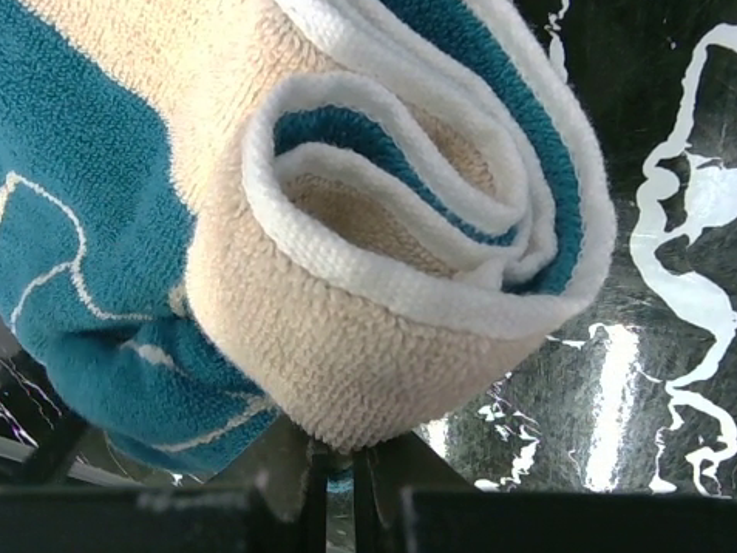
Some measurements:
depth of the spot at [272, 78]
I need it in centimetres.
Approx. 9.9 centimetres
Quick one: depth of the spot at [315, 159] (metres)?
Approx. 0.091 metres
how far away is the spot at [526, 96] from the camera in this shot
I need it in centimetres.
Approx. 10.0 centimetres
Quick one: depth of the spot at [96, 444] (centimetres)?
Approx. 31.6 centimetres
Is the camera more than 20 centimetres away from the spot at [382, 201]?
No
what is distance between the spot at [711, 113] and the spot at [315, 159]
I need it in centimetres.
Approx. 7.6 centimetres
